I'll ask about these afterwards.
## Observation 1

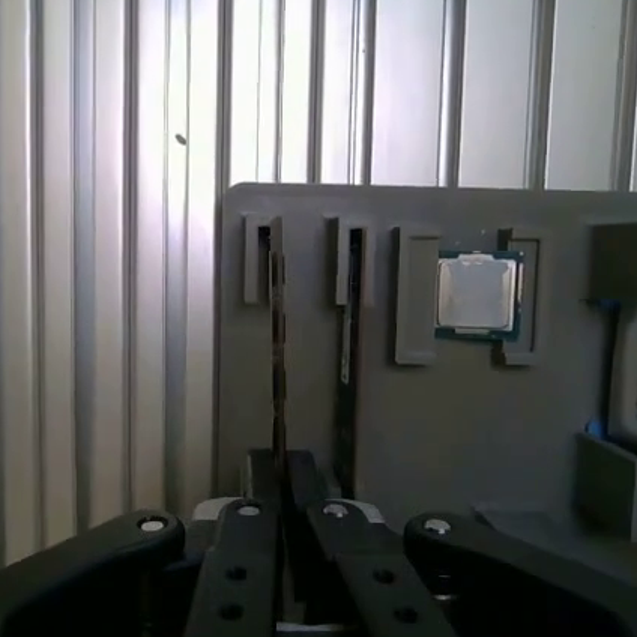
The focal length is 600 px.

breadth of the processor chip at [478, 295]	3 cm
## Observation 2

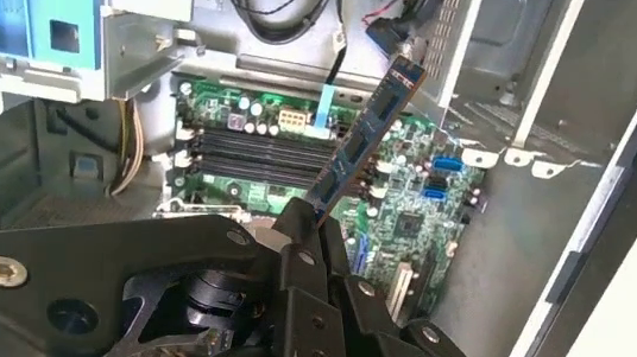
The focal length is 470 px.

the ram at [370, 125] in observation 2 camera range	14 cm
